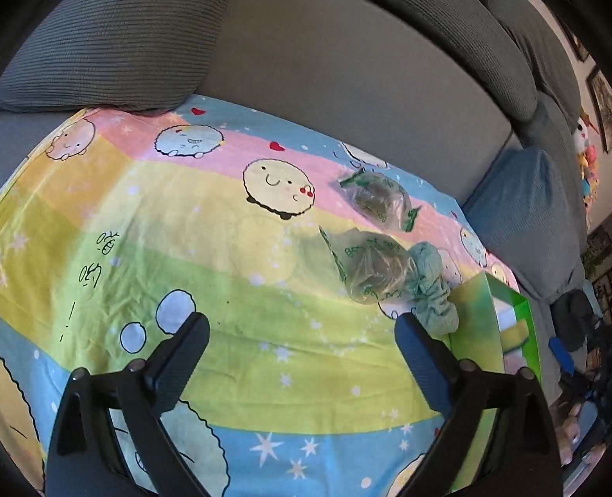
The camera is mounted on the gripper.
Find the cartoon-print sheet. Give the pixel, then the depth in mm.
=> (186,236), 200 mm
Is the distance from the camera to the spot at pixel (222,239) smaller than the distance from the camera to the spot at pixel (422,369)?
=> Nope
